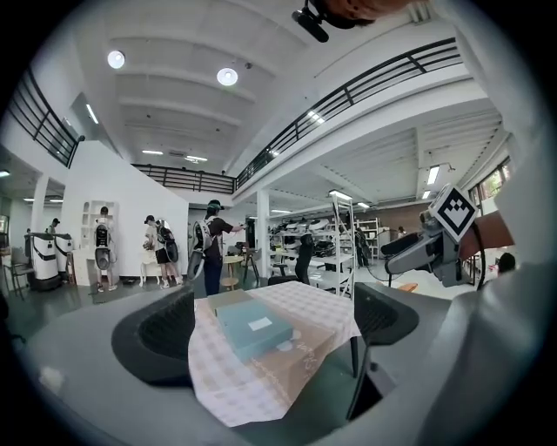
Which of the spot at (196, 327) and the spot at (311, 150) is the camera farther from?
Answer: the spot at (311, 150)
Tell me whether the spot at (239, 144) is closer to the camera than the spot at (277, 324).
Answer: no
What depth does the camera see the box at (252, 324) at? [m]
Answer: about 0.46 metres
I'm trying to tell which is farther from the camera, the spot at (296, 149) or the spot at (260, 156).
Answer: the spot at (260, 156)
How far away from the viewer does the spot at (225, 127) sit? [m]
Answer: about 5.18 metres
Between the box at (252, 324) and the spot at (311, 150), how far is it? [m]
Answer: about 2.38 metres
